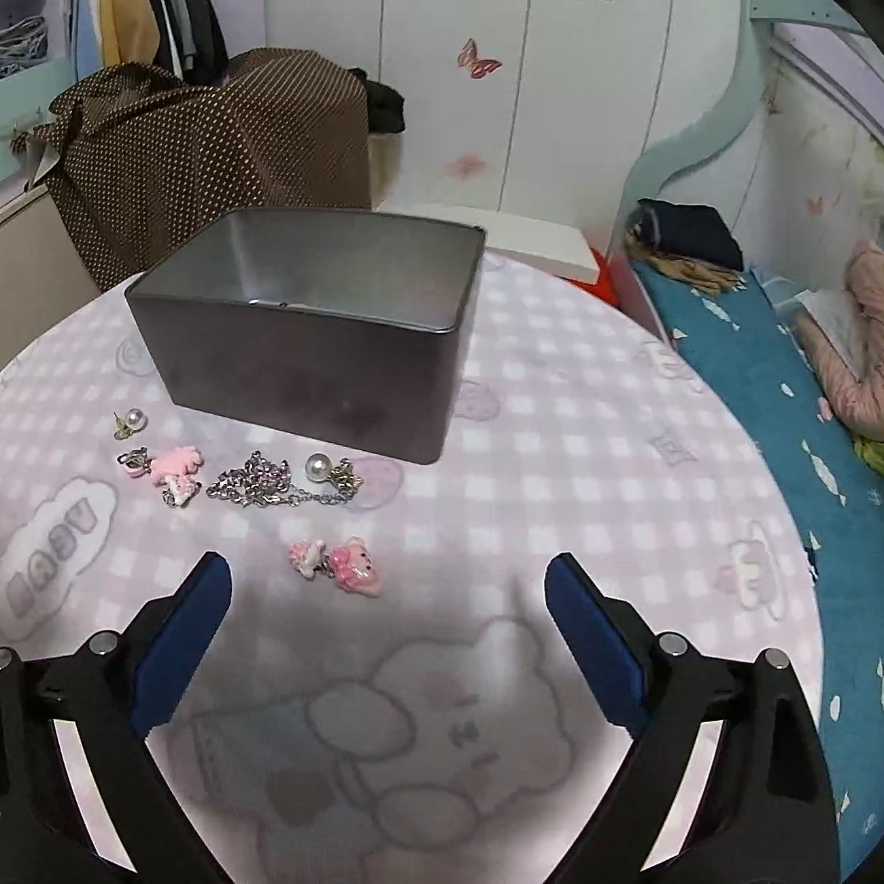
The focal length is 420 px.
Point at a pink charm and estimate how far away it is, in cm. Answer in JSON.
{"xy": [351, 566], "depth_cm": 14.3}
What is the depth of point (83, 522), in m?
0.155
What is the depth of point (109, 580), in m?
0.139
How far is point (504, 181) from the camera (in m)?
1.057
